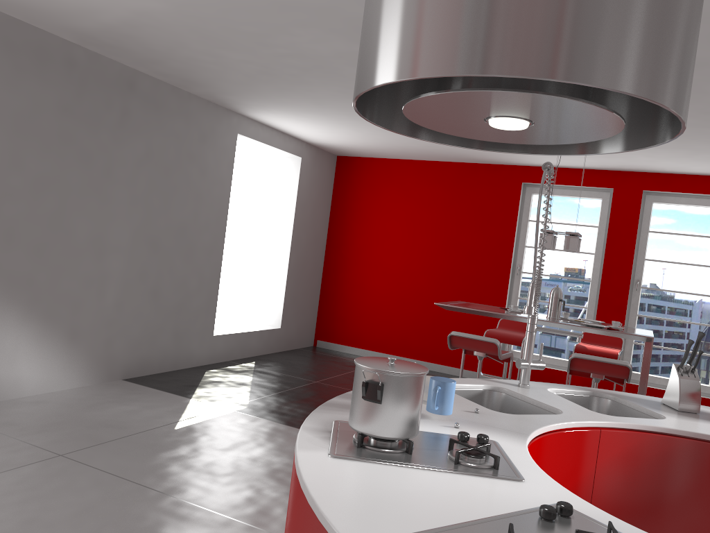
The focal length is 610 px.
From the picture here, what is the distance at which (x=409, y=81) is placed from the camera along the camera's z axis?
4.92 ft

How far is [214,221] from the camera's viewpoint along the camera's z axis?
6.17m

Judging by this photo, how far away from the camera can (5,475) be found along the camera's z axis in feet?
10.3

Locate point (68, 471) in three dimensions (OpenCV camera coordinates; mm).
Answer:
(-1522, 1091, 3273)

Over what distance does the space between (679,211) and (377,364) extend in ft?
20.5

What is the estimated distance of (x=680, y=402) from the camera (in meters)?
2.46

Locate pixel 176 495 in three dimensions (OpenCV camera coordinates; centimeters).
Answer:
(-91, 117, 315)

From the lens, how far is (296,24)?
3531 millimetres

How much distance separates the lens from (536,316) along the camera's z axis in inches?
100

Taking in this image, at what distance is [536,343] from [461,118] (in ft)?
20.9

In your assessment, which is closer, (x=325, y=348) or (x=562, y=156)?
(x=562, y=156)

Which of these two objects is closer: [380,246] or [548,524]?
[548,524]

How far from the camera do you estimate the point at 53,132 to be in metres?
4.42

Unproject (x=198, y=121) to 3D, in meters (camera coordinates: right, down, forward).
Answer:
(-1.47, -1.36, 5.77)

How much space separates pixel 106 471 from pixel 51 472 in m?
0.27

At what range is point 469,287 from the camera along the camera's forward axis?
7476 millimetres

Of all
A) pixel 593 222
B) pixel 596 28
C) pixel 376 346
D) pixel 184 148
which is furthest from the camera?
pixel 376 346

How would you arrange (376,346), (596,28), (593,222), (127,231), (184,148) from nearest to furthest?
1. (596,28)
2. (127,231)
3. (184,148)
4. (593,222)
5. (376,346)

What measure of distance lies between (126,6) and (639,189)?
5469mm

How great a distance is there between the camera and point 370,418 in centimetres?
147

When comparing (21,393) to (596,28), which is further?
(21,393)

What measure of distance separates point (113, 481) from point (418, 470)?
2.40m

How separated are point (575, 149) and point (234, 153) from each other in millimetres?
5215
